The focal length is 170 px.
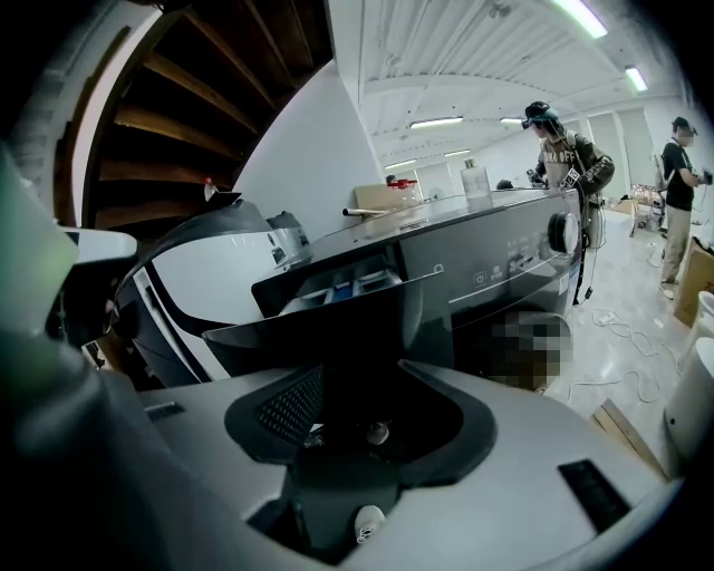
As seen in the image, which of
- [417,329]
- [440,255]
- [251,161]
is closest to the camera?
[417,329]

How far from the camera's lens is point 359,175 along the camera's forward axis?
1398 mm

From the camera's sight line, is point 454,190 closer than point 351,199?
No

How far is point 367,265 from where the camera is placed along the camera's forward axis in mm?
185

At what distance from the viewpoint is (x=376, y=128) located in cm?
278.6

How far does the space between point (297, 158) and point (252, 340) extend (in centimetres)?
168.2

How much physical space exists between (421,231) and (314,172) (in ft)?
5.12

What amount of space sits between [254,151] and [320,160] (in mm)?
632

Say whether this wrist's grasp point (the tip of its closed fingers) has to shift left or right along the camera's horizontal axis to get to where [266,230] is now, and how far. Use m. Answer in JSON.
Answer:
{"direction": "left", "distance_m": 0.329}

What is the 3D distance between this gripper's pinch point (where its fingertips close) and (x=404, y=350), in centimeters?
4.1

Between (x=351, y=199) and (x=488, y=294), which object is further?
(x=351, y=199)

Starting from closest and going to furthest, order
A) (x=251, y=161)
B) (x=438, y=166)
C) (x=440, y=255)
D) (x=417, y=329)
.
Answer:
(x=417, y=329)
(x=440, y=255)
(x=251, y=161)
(x=438, y=166)

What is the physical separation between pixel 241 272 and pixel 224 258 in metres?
0.06

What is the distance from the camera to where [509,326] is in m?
0.17

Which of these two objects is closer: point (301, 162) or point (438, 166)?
point (301, 162)

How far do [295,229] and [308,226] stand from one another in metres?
0.41

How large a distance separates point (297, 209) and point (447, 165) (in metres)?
6.15

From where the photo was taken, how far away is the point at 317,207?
1472 mm

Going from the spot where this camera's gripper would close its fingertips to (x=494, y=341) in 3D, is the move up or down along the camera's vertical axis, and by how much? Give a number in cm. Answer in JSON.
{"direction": "down", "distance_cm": 2.6}

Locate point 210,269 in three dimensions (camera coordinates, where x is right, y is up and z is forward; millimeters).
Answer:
(-368, 28, 341)

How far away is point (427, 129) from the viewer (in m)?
2.85

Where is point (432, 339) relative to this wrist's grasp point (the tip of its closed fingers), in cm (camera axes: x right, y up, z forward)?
(6.1, 1.1, 0.6)

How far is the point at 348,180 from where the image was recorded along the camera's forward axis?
140.4 cm

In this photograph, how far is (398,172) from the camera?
4.97m

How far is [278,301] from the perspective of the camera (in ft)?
0.70

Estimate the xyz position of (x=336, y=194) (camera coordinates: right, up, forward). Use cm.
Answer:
(-19.8, 79.1, 144.4)

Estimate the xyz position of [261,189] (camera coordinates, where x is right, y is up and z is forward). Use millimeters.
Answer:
(-894, 852, 1329)
